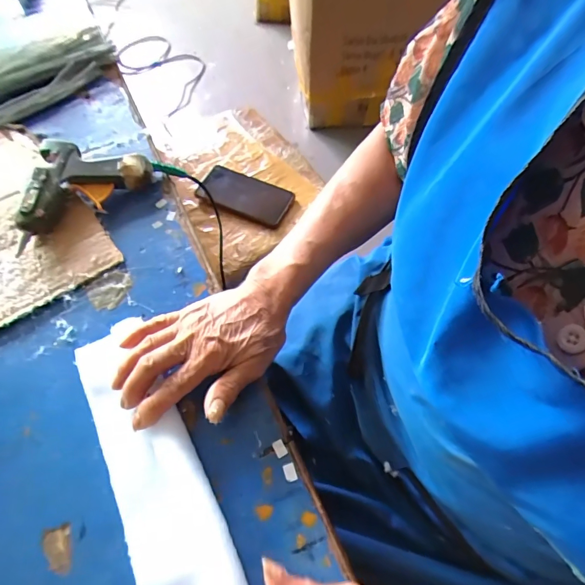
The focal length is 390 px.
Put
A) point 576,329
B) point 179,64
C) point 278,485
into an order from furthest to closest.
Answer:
point 179,64 → point 278,485 → point 576,329

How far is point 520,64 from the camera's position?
0.182 meters

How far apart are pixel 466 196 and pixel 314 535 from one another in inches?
9.60

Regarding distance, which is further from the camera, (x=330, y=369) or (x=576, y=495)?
(x=330, y=369)

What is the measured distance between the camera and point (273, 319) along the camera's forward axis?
32.3cm

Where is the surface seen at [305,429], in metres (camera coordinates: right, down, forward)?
(0.013, 0.133, 0.378)

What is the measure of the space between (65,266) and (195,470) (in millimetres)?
233

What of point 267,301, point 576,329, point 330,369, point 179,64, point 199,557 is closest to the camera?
point 576,329

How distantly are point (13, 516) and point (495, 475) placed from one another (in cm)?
32.3

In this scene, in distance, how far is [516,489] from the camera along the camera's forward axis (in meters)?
0.187

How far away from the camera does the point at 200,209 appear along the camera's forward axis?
69.3cm

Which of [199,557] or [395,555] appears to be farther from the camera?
[395,555]

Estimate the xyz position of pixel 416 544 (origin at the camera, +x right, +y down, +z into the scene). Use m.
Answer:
(0.108, 0.220, 0.338)

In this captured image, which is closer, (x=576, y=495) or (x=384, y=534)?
(x=576, y=495)

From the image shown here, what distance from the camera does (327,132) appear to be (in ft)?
4.591

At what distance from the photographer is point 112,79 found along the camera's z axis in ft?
1.749

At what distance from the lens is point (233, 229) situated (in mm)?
668

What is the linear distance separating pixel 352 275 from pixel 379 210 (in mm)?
96

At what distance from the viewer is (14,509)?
28.3 cm

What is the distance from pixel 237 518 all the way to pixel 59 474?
14.1cm

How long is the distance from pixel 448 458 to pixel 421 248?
0.140 m

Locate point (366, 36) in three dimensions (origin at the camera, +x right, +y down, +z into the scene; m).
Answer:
(0.214, -0.740, 1.121)

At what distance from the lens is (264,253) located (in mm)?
656
